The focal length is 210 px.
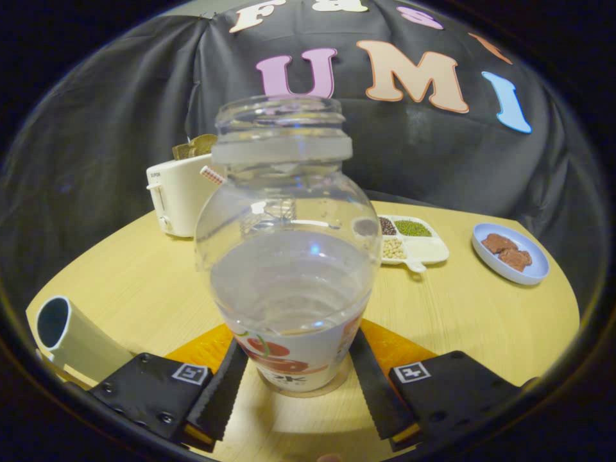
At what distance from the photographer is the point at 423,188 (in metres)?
0.598

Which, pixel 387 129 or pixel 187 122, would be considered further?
pixel 187 122

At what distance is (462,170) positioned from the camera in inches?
19.91

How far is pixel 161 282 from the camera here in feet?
0.898

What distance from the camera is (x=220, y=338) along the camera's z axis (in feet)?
0.332

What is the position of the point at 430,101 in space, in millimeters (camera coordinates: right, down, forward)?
(377, -464, 439)

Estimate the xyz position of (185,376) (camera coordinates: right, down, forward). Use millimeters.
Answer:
(-50, 67, 54)

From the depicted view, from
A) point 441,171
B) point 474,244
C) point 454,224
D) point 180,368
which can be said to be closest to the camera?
point 180,368

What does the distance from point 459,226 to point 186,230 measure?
56.9 cm

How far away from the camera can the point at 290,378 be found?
0.093 metres

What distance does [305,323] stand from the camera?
0.215 ft

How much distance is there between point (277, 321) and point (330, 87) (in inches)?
29.78

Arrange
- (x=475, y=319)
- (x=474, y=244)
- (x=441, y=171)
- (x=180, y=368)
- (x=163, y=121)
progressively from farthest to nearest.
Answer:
(x=163, y=121), (x=441, y=171), (x=474, y=244), (x=475, y=319), (x=180, y=368)

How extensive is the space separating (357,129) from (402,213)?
1.188 ft

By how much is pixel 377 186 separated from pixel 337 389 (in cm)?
65.4

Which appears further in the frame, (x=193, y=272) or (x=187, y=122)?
(x=187, y=122)

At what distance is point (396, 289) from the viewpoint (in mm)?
243

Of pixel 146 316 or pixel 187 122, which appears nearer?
pixel 146 316

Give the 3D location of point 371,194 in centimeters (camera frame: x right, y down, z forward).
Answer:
(21.3, -14.1, 68.0)

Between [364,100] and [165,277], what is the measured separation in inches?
29.01

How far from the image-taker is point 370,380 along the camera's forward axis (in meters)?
0.071

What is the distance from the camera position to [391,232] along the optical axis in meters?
0.338

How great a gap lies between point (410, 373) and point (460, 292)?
0.766 ft
